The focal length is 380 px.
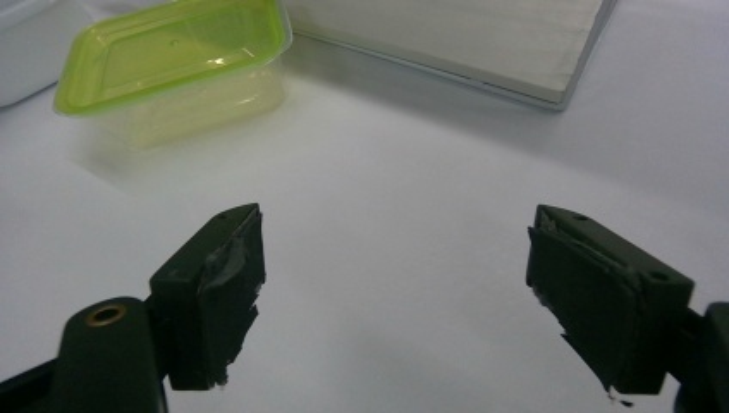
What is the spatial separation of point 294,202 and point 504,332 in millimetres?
136

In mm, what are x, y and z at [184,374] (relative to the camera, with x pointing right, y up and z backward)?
(-33, -31, -69)

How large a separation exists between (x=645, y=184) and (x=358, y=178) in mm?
163

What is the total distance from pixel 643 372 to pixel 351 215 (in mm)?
165

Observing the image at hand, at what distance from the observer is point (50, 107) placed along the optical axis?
0.31m

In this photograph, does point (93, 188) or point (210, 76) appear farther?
point (93, 188)

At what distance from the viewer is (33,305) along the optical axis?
0.695ft

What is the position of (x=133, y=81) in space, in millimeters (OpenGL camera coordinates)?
(-152, 82, -245)

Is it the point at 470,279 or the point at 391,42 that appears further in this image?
the point at 391,42

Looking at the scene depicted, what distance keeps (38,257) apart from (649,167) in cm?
36.9

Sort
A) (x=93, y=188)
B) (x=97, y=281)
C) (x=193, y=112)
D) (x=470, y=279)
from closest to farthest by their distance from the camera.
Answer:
(x=470, y=279)
(x=97, y=281)
(x=93, y=188)
(x=193, y=112)

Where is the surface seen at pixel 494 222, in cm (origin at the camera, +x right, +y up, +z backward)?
(7.2, -0.9, -20.6)

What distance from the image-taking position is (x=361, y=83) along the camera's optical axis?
0.28 metres

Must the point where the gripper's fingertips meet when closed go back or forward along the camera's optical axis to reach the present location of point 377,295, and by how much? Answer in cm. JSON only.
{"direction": "forward", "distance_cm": 7.9}

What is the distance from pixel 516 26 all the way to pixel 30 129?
0.39 meters

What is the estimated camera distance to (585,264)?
0.07 m

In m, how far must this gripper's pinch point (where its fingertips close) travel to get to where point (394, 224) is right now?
0.10

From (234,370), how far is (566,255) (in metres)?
0.16

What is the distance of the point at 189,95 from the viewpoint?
29.3cm

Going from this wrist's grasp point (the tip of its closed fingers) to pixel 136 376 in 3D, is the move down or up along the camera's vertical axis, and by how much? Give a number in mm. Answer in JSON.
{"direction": "down", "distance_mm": 17}

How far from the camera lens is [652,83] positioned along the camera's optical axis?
24.5 centimetres

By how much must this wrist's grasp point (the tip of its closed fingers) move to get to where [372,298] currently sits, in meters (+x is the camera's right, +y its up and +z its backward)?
(-0.005, -0.041, -0.078)

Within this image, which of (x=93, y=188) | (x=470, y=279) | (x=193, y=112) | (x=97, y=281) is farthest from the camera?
(x=193, y=112)

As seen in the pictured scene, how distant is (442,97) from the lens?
263 millimetres

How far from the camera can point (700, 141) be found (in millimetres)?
217

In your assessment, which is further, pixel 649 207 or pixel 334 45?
pixel 334 45

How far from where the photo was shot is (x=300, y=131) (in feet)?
0.86
